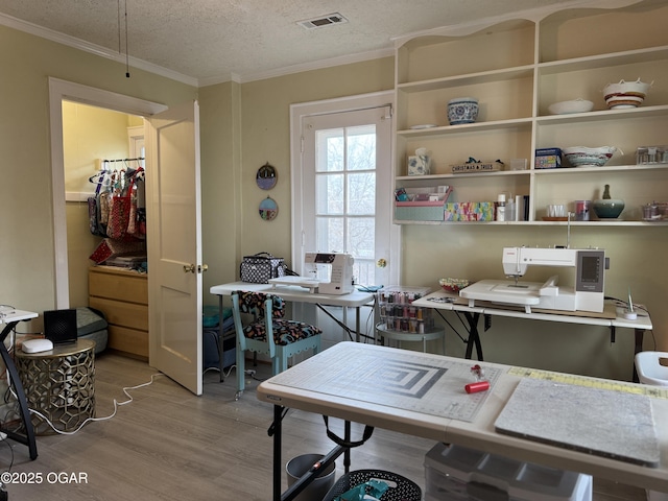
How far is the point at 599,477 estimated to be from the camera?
3.41 feet

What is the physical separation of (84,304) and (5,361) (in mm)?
2118

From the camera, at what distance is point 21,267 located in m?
2.98

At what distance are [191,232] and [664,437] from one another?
9.19 feet

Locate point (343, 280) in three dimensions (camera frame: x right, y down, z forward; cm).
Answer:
(7, 20, 313)

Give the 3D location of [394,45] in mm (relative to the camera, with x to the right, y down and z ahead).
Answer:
(415, -1417, 3256)

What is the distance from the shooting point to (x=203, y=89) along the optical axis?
4.14m

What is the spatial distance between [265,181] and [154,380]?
1788mm

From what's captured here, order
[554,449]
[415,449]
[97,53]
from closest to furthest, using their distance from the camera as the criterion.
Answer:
[554,449] → [415,449] → [97,53]

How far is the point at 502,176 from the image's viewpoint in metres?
3.03

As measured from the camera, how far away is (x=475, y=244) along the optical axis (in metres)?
3.13

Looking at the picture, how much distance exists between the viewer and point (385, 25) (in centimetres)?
295

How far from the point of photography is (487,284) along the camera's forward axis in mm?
2740

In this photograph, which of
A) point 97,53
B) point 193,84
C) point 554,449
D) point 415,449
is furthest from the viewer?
point 193,84

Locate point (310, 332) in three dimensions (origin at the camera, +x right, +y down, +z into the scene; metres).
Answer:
(-0.16, 0.56, 3.22)

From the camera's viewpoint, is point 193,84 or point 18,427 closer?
point 18,427

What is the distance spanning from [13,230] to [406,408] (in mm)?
2795

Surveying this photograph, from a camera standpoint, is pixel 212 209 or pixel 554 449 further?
pixel 212 209

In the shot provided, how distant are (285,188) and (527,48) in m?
1.99

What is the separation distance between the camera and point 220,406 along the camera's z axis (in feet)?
10.2

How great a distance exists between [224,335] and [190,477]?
158cm

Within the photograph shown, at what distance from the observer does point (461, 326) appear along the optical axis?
3.22 m
